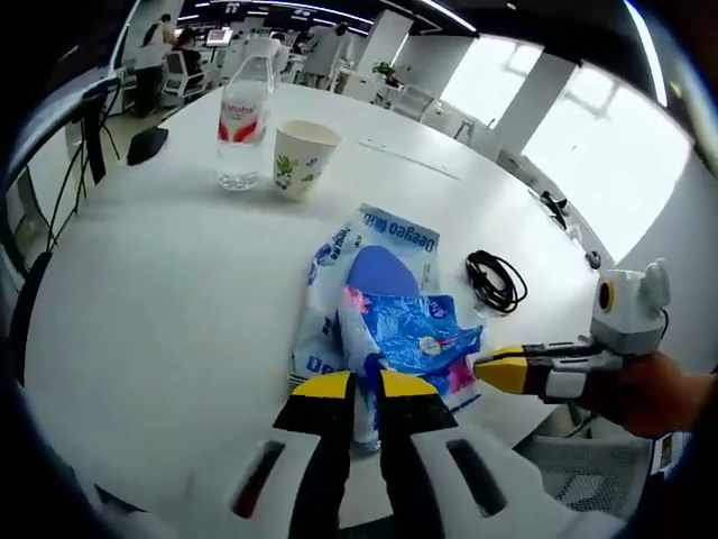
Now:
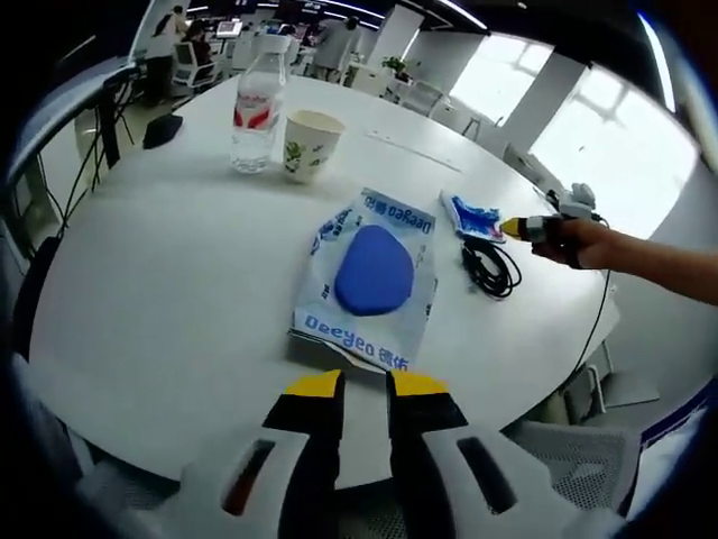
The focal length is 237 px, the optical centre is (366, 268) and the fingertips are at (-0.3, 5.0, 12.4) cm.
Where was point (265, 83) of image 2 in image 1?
[252, 92]
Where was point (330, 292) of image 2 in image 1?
[331, 326]
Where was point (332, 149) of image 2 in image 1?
[326, 163]
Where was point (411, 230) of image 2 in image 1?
[413, 249]
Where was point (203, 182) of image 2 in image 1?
[191, 202]
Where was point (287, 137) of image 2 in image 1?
[277, 150]
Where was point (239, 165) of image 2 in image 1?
[226, 182]
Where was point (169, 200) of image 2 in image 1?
[157, 222]
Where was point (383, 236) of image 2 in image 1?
[385, 257]
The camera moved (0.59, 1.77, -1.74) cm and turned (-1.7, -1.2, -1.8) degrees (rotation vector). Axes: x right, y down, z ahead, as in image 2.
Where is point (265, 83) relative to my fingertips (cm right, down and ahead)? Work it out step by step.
In image 1: (252, 92)
Lens distortion: too large to triangulate
Depth ≈ 17.1 cm
Right of the camera ≈ -10.4 cm
Down from the camera ≈ -18.9 cm
Offset = (right, down, depth) - fingertips = (-10.4, -18.9, 17.1) - (-0.3, 5.0, 12.4) = (-10.1, -23.9, 4.7) cm
Between the fingers? no
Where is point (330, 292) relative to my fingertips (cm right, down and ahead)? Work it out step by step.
In image 1: (331, 326)
Lens distortion: small
With the camera's turn undone = (331, 326) rotated by (1.7, 1.2, 1.8) degrees = (335, 317)
Disparity in y = 317 - 292 = 25 px
Pixels from centre = 317 - 268 = 49 px
Depth = (focal length × move down - pixels from centre × move ahead) / disparity = (237 × 1.77 - 49 × (-1.74)) / 25 = (419.49 - (-85.26)) / 25 = 504.75 / 25 = 20.2 cm
Right of the camera = (x - centre x) × depth / focal length = (330 - 366) × 20.2 / 237 = -3.1 cm
Down from the camera = (y - centre y) × depth / focal length = (292 - 268) × 20.2 / 237 = 2.0 cm
Offset = (right, down, depth) - fingertips = (-3.1, 2.0, 20.2) - (-0.3, 5.0, 12.4) = (-2.8, -3.0, 7.8) cm
Between the fingers? no
